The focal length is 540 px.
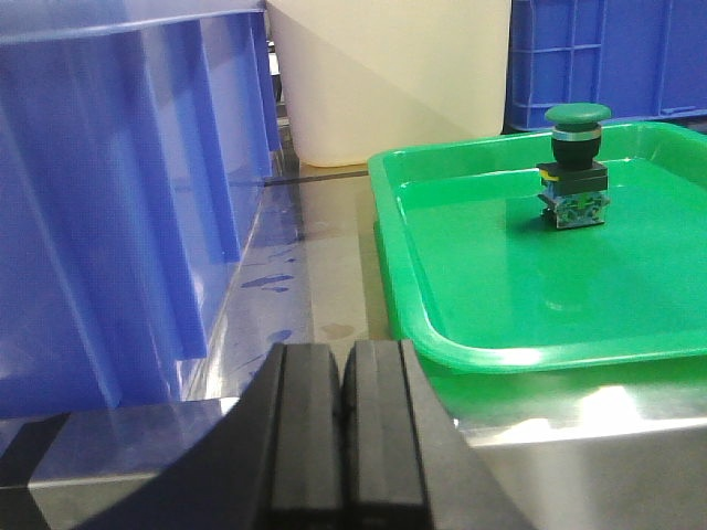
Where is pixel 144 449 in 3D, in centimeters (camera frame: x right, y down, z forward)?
(-6.5, 6.9, 18.3)

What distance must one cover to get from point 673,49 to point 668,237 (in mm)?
315

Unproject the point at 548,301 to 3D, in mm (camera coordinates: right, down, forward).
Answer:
(109, 31, 287)

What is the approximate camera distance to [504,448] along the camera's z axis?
0.174 m

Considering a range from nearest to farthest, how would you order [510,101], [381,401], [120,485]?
[381,401], [120,485], [510,101]

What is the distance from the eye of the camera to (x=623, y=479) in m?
0.177

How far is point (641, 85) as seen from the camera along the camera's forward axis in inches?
22.29

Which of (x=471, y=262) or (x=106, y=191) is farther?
(x=471, y=262)

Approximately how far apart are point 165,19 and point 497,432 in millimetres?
192

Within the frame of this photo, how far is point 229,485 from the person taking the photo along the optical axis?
6.7 cm

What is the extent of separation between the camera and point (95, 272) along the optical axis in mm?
198

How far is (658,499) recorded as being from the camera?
0.179 meters

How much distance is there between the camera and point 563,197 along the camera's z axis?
354 mm

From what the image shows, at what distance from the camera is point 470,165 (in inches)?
19.17

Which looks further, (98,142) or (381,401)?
(98,142)

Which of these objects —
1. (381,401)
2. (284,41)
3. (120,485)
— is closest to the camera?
(381,401)

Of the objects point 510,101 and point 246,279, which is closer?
point 246,279

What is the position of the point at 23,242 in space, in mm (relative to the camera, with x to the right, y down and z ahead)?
(-106, 0, 184)

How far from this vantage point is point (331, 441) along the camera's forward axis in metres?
0.081

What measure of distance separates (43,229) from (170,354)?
0.074 metres

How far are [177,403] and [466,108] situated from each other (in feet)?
1.428

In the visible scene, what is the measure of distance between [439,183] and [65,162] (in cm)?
34.8

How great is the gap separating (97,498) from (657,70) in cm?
61.0
